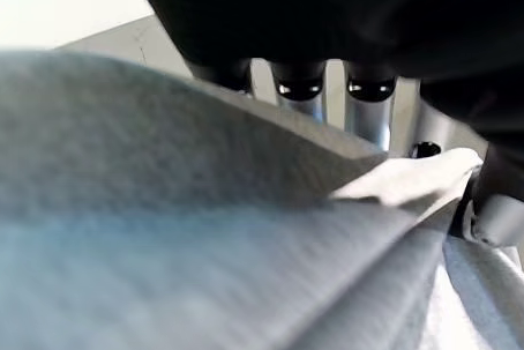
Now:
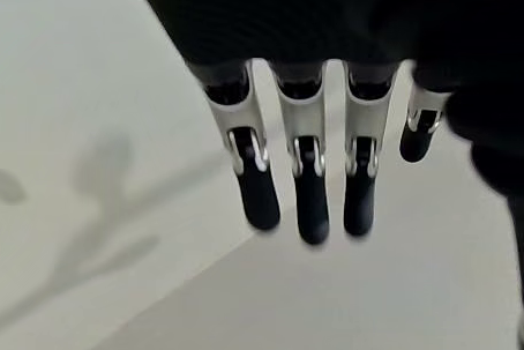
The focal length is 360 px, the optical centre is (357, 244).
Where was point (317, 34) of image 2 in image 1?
on the gripper
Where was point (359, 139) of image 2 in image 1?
moved
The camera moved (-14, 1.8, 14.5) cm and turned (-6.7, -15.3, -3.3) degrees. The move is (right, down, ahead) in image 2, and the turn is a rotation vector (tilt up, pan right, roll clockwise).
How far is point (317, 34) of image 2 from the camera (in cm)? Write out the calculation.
Same point in image 1: it moves with the camera, so can't triangulate
Estimated depth ≈ 6.1 cm
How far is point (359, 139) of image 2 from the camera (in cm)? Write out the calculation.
Same point in image 1: it moved, so can't triangulate
Estimated depth ≈ 15.5 cm
